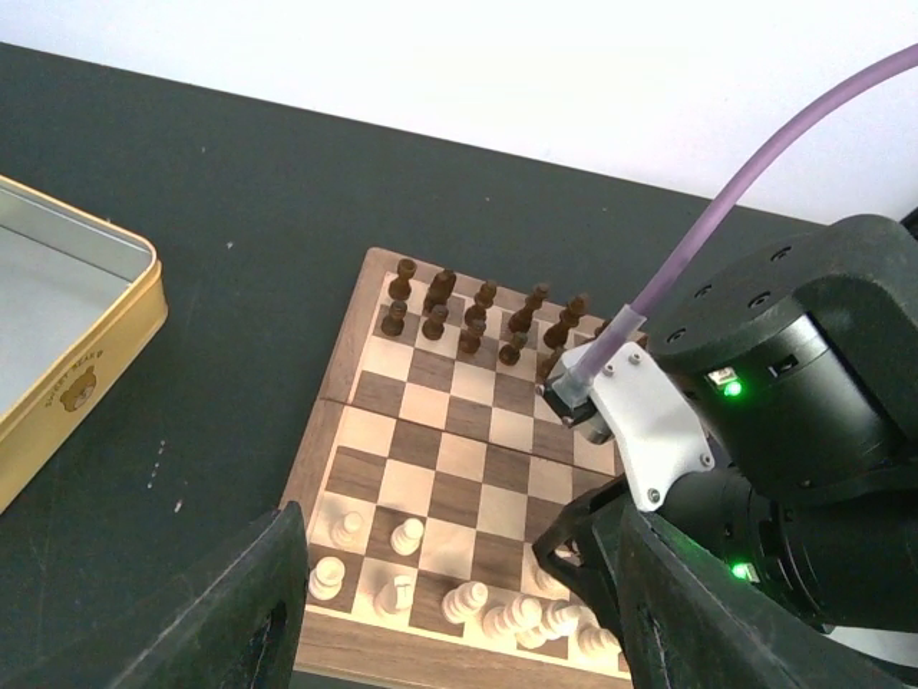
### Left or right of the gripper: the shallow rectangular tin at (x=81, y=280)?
Left.

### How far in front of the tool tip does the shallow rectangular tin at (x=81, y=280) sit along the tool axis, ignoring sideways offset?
About 11in.

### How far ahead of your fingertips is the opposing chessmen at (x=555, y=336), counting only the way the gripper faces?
About 13in.

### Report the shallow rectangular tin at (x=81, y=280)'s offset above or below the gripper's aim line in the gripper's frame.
2in down.

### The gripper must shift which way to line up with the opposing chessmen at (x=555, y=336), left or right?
Right.

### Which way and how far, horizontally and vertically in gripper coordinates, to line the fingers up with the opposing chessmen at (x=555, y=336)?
3in right, 4in down.

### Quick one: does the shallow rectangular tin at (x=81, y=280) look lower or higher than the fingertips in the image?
Higher.

